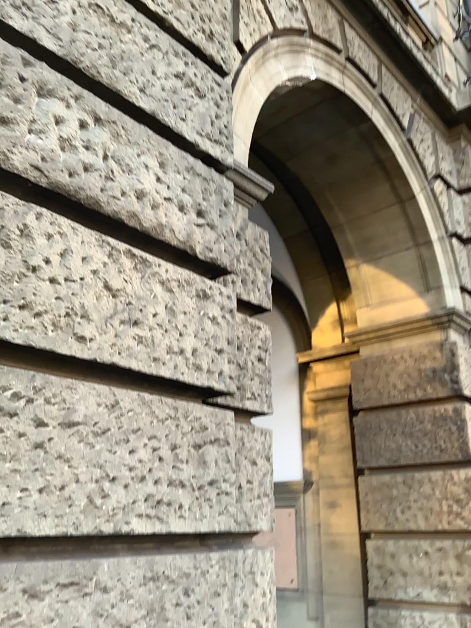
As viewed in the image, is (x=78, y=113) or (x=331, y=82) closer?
(x=78, y=113)

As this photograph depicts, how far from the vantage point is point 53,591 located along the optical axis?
62.7 inches

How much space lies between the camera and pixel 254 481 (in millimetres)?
2530

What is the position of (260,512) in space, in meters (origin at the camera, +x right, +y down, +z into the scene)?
(0.10, 0.84, 2.53)

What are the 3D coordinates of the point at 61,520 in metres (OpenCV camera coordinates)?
(-0.48, 0.57, 1.67)

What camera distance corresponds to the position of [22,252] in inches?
68.9

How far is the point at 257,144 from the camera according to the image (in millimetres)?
4923

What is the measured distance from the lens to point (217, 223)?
8.26 feet

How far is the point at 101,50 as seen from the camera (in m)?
2.20

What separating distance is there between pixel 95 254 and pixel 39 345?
1.25 ft

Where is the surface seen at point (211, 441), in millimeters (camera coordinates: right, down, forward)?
(-86, 469, 2212)

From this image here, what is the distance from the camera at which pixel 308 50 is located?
3.96m

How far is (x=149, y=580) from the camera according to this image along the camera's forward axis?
6.06 ft

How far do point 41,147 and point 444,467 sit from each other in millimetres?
3945

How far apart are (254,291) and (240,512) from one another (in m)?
1.02

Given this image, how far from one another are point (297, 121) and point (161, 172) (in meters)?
2.62

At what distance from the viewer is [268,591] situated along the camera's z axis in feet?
8.29

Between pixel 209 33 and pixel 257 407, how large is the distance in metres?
1.74

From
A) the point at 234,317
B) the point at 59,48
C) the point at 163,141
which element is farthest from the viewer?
the point at 234,317

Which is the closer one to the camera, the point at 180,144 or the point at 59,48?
the point at 59,48

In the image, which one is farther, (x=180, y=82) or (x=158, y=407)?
(x=180, y=82)

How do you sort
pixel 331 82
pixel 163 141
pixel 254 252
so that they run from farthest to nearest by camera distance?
pixel 331 82, pixel 254 252, pixel 163 141

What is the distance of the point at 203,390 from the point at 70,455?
62cm
